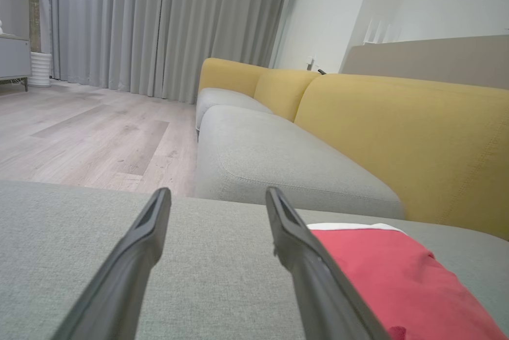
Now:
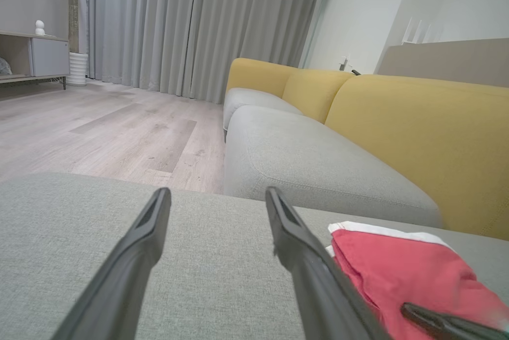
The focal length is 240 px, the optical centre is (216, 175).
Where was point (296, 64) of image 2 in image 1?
[266, 64]
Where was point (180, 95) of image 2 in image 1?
[152, 95]
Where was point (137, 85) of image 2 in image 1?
[106, 85]
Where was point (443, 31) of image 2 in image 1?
[401, 31]
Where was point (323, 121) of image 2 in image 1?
[293, 119]
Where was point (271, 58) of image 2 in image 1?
[242, 59]
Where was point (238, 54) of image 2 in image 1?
[209, 55]
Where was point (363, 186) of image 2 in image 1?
[328, 182]
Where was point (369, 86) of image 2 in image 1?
[335, 85]
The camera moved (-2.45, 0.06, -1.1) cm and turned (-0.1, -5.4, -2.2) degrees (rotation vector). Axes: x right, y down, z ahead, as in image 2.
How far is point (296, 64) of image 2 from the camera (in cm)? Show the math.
Match in image 1: (266, 64)
Lens distortion: small
Without the rotation = (266, 64) rotated by (0.1, 5.4, 2.2) degrees = (295, 63)
Shift in x = 295 - 296 = -1 px, too small to triangulate
Estimated depth ≈ 325.3 cm
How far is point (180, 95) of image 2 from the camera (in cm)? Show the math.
Match in image 1: (152, 95)
Lens distortion: small
Without the rotation = (152, 95) rotated by (0.1, 5.4, 2.2) degrees = (179, 94)
Shift in x = 179 - 180 = -1 px, too small to triangulate
Estimated depth ≈ 344.8 cm
